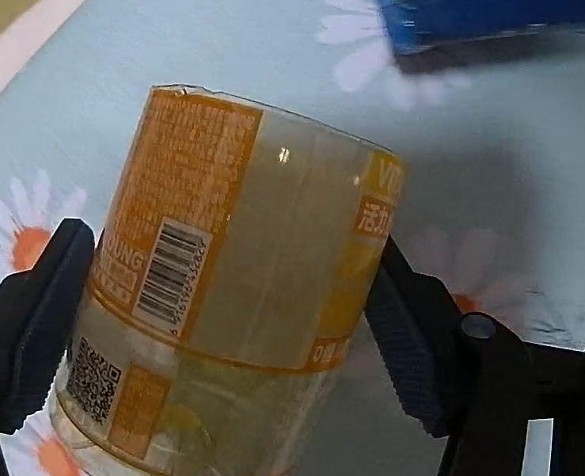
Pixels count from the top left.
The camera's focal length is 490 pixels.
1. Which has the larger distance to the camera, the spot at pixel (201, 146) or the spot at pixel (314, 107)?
The spot at pixel (314, 107), I'd say.
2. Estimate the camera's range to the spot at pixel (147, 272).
I'd estimate 84 mm.
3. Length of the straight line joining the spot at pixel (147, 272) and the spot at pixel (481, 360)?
~60 mm
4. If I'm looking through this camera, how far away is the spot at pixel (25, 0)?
Estimated at 313 mm.
